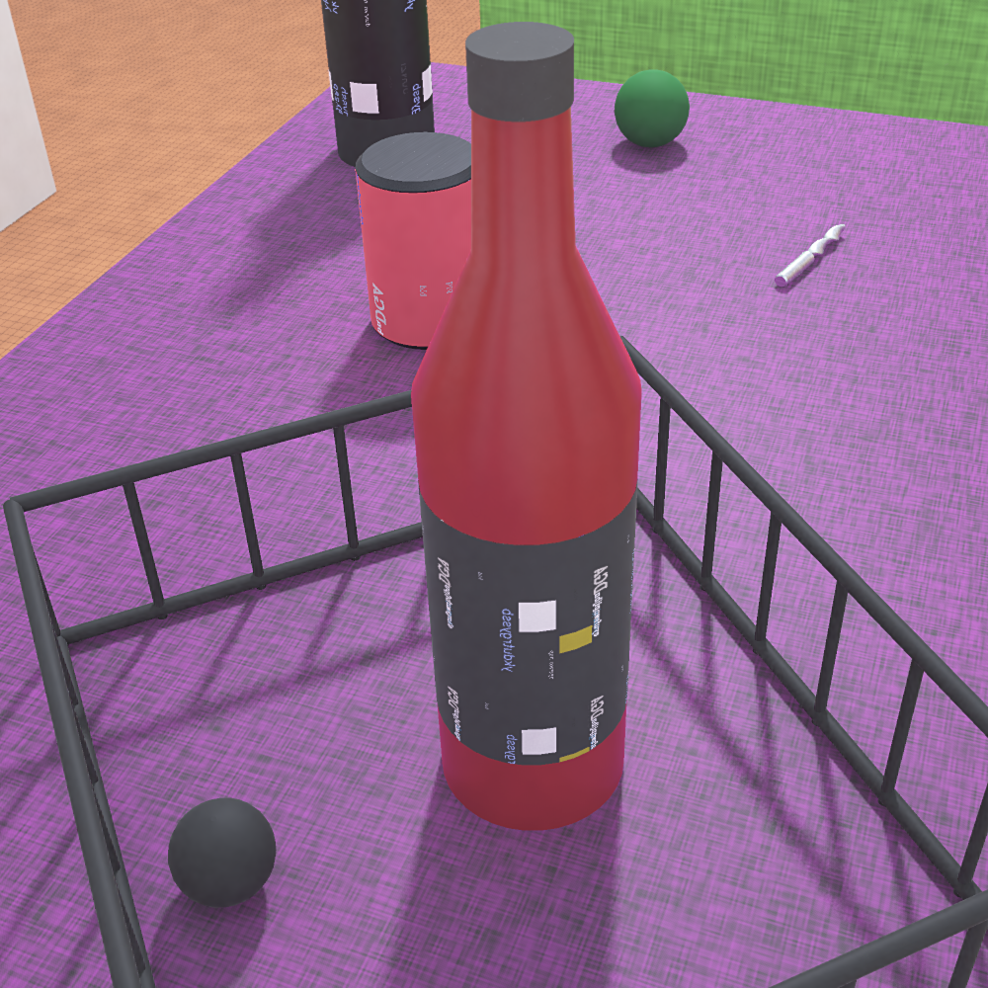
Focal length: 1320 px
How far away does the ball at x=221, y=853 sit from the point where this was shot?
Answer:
47.6 centimetres.
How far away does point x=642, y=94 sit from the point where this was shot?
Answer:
97.3 centimetres.
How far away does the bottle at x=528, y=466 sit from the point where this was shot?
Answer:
40.8 centimetres.
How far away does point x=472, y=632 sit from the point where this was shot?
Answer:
46.1 centimetres.
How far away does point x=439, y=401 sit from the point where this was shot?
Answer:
41.4 centimetres.
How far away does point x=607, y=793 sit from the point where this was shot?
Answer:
53.0 centimetres.
